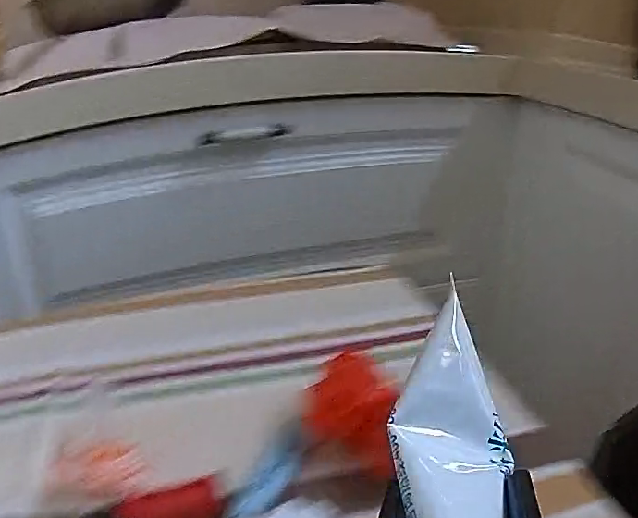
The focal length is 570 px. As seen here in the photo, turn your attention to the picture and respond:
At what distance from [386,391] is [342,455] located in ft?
0.15

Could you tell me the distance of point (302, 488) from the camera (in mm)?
266

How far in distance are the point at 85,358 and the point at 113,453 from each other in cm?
13.7

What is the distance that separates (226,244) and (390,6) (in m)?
0.50

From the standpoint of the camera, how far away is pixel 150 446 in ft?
1.00

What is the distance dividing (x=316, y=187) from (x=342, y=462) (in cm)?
56.4

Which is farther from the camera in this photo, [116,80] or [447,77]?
[447,77]

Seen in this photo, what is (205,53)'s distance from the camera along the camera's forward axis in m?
0.72

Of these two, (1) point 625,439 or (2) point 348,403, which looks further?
(1) point 625,439

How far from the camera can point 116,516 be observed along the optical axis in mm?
229

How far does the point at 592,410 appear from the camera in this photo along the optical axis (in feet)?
2.41

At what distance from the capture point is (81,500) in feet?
0.87

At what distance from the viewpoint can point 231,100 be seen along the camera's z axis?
0.71 m

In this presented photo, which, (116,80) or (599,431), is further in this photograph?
(599,431)

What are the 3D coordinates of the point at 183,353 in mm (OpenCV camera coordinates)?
(-99, 64, 396)

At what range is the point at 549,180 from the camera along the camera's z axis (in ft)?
2.56

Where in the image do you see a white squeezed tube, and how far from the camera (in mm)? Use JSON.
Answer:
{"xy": [452, 474], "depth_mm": 103}

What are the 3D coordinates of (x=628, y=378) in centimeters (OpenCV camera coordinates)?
(40.6, 15.2, 65.7)
